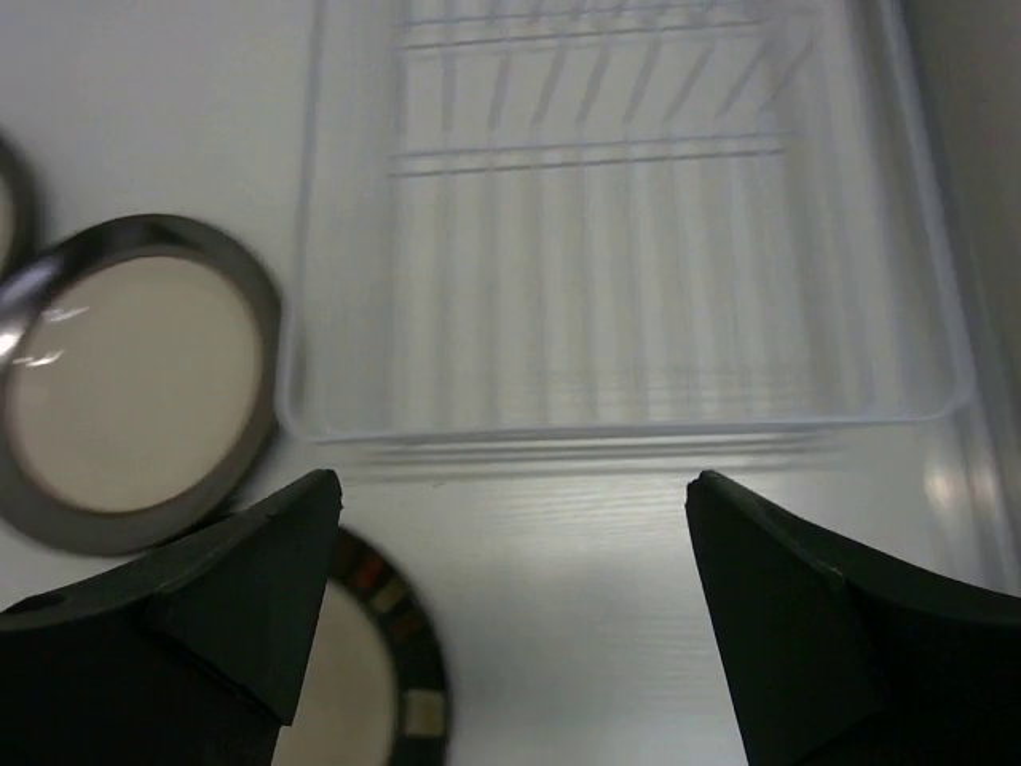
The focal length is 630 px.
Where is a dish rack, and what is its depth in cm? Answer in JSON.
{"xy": [594, 216], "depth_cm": 42.4}
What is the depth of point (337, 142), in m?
0.449
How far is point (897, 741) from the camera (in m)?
0.068
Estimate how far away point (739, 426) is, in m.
0.383
